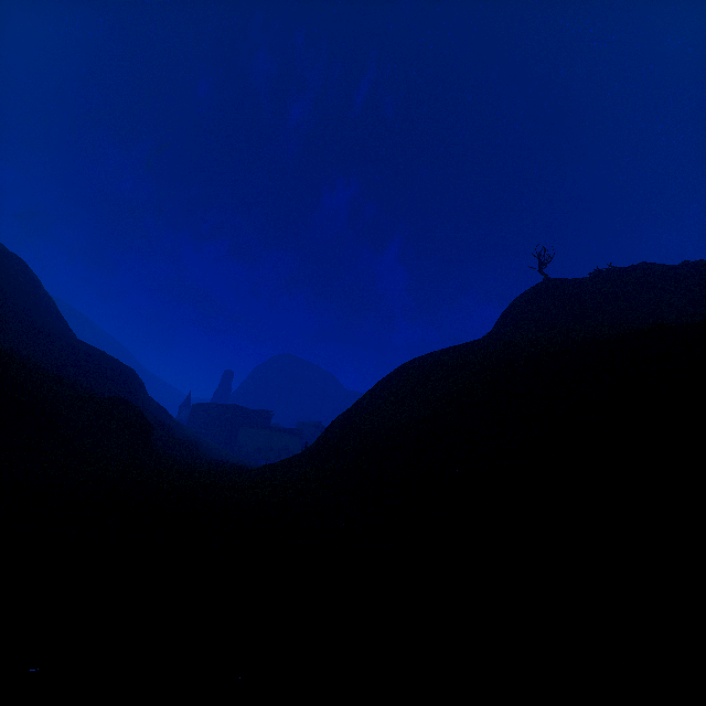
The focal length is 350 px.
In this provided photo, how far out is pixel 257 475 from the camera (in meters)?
19.3

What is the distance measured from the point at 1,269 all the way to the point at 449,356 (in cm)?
5123

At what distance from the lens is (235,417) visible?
7950 cm

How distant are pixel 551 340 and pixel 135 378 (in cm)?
4830

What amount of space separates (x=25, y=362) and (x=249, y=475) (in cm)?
1745

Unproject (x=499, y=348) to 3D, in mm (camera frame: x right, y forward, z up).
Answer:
(8631, 20844, 293)

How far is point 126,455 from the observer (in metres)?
17.6

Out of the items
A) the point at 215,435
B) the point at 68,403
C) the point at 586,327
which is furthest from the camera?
the point at 215,435

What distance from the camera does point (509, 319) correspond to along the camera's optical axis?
103ft

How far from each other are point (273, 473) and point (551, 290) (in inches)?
1087

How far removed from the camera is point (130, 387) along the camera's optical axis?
4116 centimetres

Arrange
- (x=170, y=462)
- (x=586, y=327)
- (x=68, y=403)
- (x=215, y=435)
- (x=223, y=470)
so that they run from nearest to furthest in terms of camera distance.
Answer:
(x=68, y=403), (x=170, y=462), (x=586, y=327), (x=223, y=470), (x=215, y=435)

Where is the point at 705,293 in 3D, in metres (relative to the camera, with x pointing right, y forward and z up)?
(24.87, 24.91, 4.16)

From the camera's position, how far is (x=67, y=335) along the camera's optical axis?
145ft

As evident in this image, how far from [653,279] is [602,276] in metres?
3.42

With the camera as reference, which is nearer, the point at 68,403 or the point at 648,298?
the point at 68,403

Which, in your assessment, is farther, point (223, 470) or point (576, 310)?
point (576, 310)

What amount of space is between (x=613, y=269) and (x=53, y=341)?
5494cm

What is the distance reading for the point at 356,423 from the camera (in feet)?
74.4

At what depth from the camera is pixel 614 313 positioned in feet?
81.2

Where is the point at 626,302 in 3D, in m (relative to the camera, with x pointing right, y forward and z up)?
(20.17, 26.08, 3.71)

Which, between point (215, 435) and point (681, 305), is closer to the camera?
point (681, 305)

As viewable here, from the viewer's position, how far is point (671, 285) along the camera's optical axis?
88.5ft
